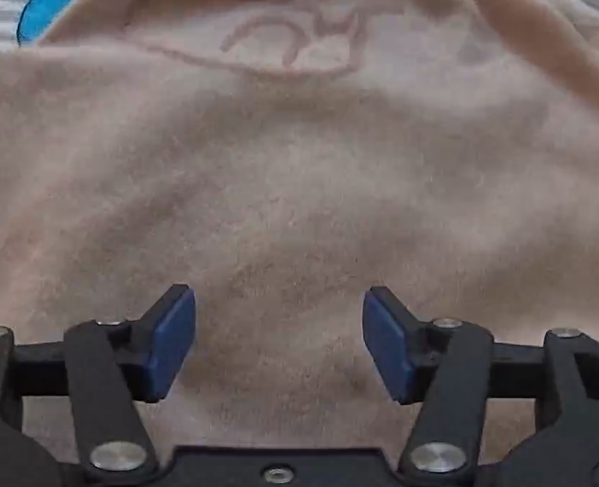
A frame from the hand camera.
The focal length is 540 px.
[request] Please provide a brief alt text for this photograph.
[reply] Robotic gripper above soft fabric
[request] Between the spread beige fleece garment at [277, 156] and the point at [95, 394], which is further from where the shot was taken?
[reply] The spread beige fleece garment at [277, 156]
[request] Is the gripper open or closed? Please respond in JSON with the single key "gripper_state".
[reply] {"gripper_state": "open"}
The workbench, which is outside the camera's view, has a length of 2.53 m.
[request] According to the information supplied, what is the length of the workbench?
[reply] The workbench is stated to be 2.53 m long.
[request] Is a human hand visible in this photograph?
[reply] No, none is visible.
